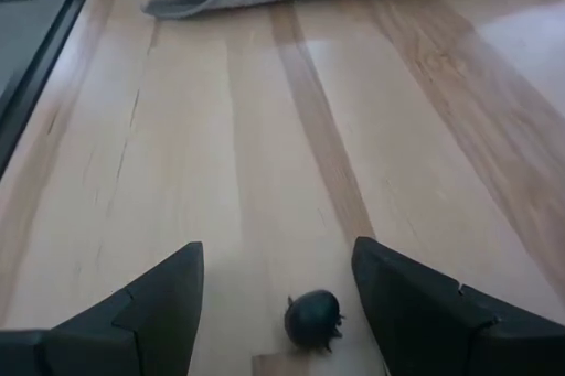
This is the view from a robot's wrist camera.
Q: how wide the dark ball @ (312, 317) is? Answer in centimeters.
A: ~1.5 cm
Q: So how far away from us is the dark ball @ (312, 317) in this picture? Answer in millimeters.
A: ~94 mm
